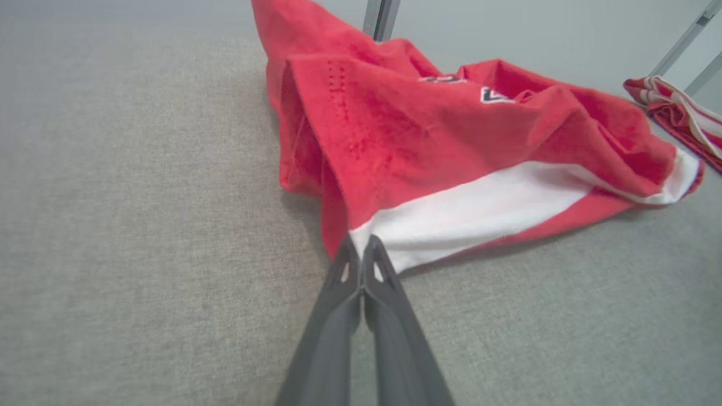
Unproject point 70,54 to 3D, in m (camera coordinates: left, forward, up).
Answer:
(0.201, 0.200, 0.103)

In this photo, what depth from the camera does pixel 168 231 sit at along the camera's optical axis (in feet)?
0.409

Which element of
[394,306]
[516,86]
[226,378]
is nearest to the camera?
[394,306]

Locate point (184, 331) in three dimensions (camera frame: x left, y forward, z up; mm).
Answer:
(61, 104, -45)

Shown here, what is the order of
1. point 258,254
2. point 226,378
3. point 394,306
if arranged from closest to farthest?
point 394,306, point 226,378, point 258,254

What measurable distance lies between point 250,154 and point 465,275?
12.5 centimetres

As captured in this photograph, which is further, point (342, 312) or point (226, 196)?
point (226, 196)

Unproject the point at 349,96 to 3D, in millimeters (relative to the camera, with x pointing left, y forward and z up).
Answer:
(4, 108, 38)

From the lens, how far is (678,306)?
0.540 feet

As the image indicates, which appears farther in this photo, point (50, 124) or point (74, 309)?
point (50, 124)

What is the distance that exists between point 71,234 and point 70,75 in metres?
0.133

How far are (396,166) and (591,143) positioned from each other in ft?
0.402

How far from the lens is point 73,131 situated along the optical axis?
0.149 metres

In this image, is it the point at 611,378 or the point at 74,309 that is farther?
the point at 611,378

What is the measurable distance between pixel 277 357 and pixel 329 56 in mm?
106

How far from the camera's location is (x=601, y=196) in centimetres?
18.2

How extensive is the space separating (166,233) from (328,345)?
3.79 inches

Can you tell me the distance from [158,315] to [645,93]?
1.840ft

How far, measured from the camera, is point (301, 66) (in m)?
0.101

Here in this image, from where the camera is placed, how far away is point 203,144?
0.159 meters

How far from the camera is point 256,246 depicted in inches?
5.05

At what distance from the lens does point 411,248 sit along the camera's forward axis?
0.122 meters

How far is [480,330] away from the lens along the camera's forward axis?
0.128 meters
